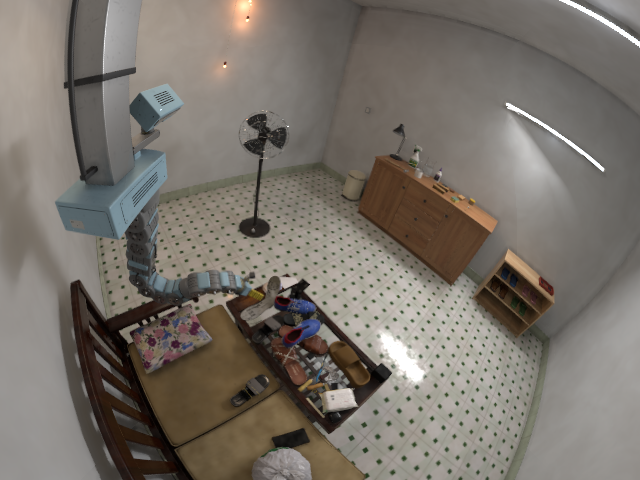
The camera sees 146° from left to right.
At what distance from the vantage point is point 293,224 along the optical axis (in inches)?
106.78

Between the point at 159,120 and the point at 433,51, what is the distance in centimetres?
292.3

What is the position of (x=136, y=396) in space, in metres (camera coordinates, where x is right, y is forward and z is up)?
(-0.864, 0.796, -0.737)

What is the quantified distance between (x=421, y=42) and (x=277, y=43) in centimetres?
165.4

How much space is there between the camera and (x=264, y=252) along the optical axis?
2289mm

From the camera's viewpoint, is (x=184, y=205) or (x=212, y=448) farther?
(x=184, y=205)

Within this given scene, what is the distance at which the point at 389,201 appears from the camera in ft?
9.08

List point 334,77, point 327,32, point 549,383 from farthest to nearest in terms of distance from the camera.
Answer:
point 334,77 → point 327,32 → point 549,383

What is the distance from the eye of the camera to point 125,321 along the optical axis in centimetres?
93.0

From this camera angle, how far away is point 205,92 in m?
2.07

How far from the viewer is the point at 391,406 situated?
140.6 cm

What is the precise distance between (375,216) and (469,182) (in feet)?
3.92

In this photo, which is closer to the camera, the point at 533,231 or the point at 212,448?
the point at 212,448

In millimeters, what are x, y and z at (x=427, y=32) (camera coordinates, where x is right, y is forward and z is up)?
(1233, 2002, 2380)

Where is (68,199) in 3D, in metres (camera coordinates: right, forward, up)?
(-0.582, 0.368, 0.094)

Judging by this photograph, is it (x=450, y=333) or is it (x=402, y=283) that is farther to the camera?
(x=402, y=283)

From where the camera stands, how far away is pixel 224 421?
0.87m

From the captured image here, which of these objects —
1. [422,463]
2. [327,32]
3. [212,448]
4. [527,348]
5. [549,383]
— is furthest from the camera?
[327,32]

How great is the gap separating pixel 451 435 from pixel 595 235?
2298 mm

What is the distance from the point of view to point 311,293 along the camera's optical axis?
6.721 ft

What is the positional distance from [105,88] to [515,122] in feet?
9.57

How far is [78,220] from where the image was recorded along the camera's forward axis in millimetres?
390

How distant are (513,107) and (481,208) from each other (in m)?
1.16
